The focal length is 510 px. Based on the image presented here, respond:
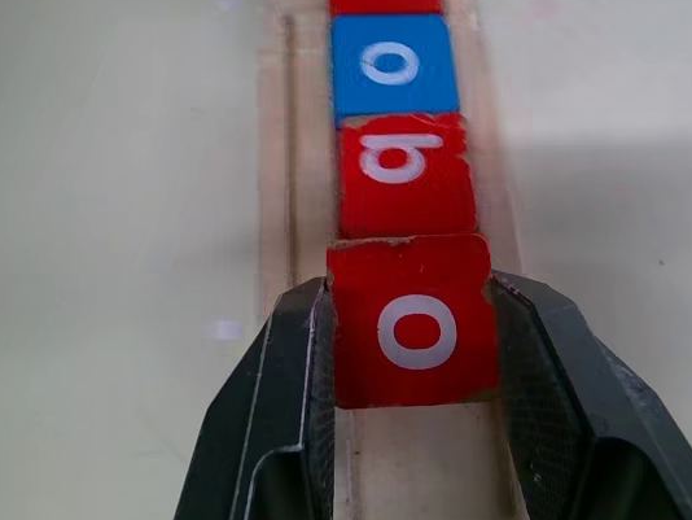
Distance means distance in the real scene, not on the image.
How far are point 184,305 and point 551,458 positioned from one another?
8.1 cm

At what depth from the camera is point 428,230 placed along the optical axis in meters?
0.112

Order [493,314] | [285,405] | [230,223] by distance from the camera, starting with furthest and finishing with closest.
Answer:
[230,223]
[493,314]
[285,405]

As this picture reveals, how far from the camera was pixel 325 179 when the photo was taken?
119 mm

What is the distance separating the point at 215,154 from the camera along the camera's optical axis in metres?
0.127

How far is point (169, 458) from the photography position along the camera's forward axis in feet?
0.346

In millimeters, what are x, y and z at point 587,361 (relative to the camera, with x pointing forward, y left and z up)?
(66, -32, -13)

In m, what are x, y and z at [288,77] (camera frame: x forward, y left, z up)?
(0.129, 0.014, 0.046)

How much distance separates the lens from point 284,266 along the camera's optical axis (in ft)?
0.378

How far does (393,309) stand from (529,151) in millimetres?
57

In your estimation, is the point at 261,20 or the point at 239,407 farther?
the point at 261,20

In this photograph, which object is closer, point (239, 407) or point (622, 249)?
point (239, 407)

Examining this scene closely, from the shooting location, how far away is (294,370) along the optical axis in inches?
2.69

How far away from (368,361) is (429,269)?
20 mm

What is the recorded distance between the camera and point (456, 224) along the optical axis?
0.369ft

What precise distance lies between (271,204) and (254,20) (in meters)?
0.055

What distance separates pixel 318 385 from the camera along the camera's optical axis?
0.070 metres

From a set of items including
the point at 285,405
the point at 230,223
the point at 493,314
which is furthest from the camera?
the point at 230,223

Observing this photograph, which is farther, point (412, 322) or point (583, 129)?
point (583, 129)

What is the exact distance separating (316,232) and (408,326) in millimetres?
34

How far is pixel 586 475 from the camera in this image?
6.0cm

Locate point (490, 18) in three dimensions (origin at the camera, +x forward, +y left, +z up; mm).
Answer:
(134, -39, 64)

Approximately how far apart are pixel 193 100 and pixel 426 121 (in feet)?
0.196
